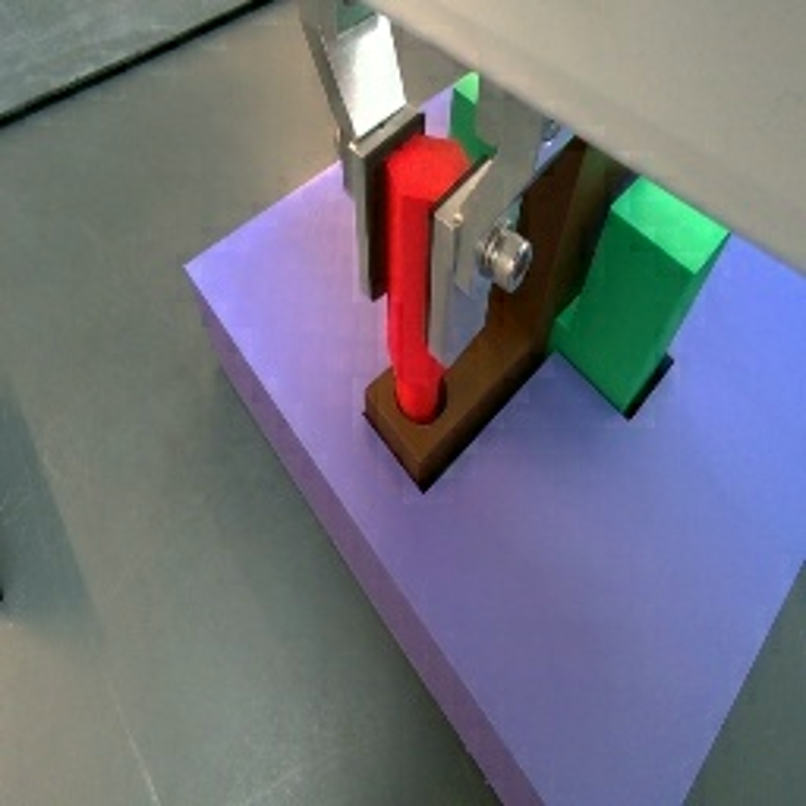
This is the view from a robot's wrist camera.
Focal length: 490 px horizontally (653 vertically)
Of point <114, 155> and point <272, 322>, point <272, 322> is higher.
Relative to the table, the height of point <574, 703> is 5.5 centimeters.
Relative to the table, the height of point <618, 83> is 17.6 centimeters.
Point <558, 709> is 5.5 centimeters above the table.
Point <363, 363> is 5.4 centimeters above the table.
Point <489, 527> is 5.5 centimeters above the table.
